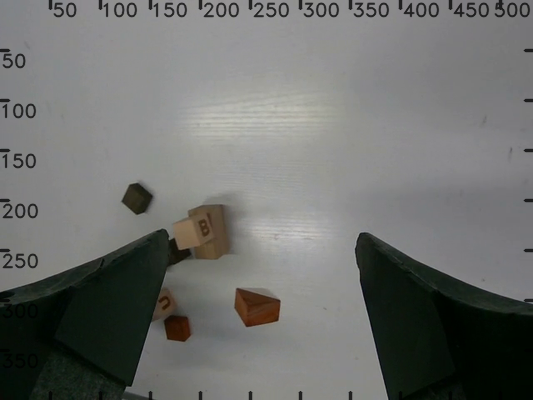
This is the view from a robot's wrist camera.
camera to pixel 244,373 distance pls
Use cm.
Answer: 43.6
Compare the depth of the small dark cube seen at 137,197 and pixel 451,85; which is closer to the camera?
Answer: pixel 451,85
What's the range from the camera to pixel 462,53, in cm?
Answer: 28.5
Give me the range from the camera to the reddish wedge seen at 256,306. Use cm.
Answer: 38.2
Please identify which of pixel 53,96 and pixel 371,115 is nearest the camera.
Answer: pixel 371,115
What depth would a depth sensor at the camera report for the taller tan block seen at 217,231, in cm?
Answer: 38.3
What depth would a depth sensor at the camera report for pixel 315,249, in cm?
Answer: 36.7
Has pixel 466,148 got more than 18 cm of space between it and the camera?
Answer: yes
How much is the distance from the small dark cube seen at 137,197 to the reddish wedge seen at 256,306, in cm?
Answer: 20.3
